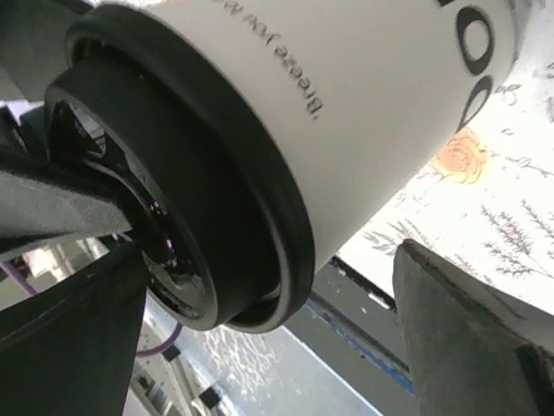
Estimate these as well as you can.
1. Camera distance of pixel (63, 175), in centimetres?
Seen from the camera, pixel (63, 175) lies at a depth of 13.9 centimetres.
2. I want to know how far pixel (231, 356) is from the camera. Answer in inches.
The distance between the lens and pixel (231, 356) is 25.3 inches.
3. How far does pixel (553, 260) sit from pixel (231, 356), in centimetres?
Measured in 3D, the distance from pixel (231, 356) to pixel (553, 260) is 48.9 centimetres.
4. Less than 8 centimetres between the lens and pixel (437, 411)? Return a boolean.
false
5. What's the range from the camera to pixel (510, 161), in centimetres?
From the viewpoint of this photo, pixel (510, 161) is 19.6 centimetres away.
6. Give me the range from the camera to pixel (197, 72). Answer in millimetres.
Pixel (197, 72) lies at roughly 107 millimetres from the camera.
